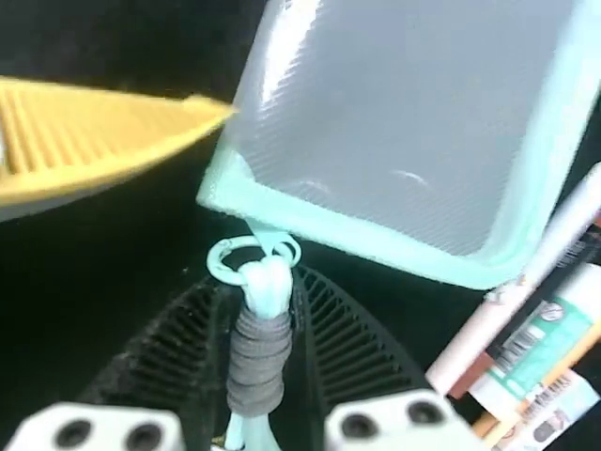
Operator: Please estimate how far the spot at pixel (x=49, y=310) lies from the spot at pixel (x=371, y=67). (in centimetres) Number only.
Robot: 16.4
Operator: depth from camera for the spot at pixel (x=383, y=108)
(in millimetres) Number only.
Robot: 172
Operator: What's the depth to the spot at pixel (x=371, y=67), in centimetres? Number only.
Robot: 16.9
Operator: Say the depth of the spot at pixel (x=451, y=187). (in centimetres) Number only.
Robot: 17.8
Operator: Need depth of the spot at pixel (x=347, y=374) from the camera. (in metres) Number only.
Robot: 0.089
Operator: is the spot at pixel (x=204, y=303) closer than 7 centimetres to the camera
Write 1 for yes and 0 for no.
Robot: 0
